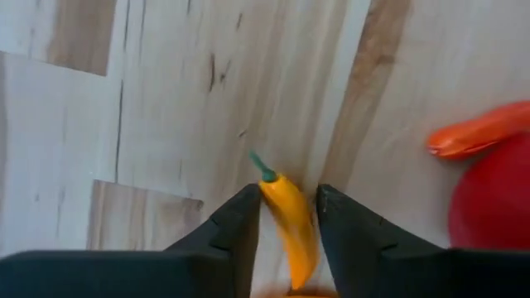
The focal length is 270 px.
(1) Report the depth value at the red tomato located at (x=490, y=204). [cm] Roughly is fine.
Solution: The camera is 8 centimeters from the red tomato located at (x=490, y=204).
(2) Sideways distance, fingertips to the red tomato located at (x=490, y=204) (cm)? Roughly is fine.
Solution: Best guess: 6 centimeters right.
